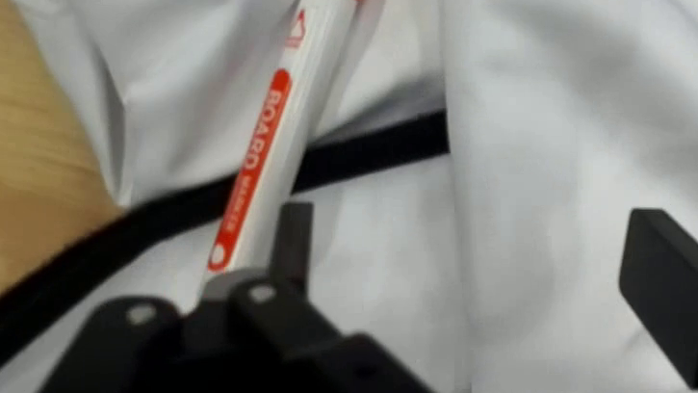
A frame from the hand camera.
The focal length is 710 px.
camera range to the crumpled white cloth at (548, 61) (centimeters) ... 19.3
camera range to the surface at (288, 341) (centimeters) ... 10.5
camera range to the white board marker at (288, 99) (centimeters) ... 20.3
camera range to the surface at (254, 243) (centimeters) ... 20.4
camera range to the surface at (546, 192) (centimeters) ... 19.9
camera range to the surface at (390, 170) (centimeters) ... 21.9
